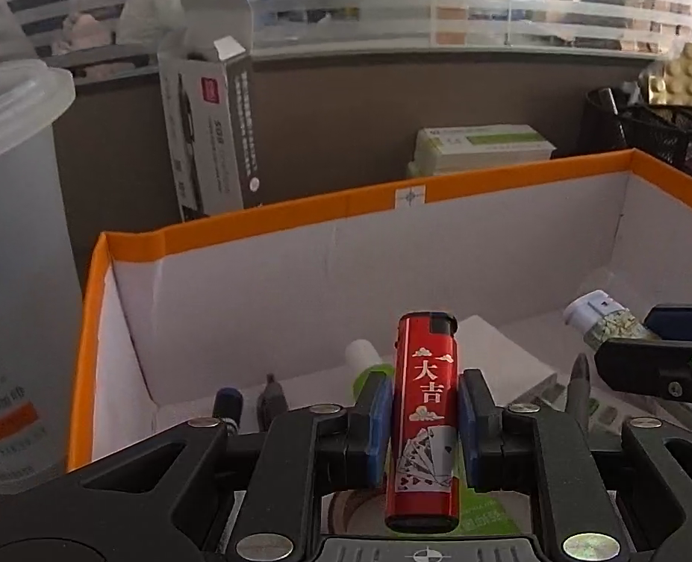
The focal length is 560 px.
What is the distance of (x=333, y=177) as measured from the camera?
43.1cm

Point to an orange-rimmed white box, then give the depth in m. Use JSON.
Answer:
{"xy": [504, 183], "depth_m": 0.264}

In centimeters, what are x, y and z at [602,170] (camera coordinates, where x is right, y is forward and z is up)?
(14.1, 28.0, 6.1)

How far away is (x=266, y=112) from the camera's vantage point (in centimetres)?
39.6

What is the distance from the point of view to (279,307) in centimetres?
26.1

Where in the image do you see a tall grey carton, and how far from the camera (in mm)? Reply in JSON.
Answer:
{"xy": [213, 138], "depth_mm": 341}

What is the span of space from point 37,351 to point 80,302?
4.4cm

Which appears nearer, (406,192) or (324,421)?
(324,421)

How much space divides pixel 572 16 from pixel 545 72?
0.05 m

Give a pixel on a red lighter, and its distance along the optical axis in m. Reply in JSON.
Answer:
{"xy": [425, 392], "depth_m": 0.125}

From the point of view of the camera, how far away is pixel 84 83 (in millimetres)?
369

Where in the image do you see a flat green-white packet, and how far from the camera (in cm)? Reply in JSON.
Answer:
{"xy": [481, 149], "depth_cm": 38.2}

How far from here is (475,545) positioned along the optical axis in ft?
0.21

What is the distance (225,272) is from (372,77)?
0.724ft

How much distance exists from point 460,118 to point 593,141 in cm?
10.5

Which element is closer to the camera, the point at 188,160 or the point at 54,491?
the point at 54,491

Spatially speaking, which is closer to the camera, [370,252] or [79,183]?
[370,252]

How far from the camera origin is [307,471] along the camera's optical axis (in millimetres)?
78

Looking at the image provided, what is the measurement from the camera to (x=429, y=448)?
0.12 meters

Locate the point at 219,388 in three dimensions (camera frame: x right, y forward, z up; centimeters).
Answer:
(-6.6, 28.0, -5.5)

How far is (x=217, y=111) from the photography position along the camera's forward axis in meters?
0.33
